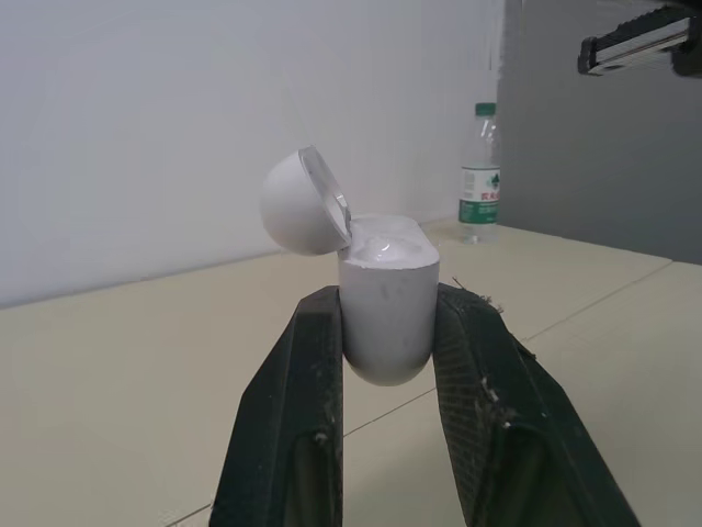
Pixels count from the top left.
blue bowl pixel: No blue bowl in this image.
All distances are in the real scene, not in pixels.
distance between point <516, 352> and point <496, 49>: 92 cm.
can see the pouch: No.
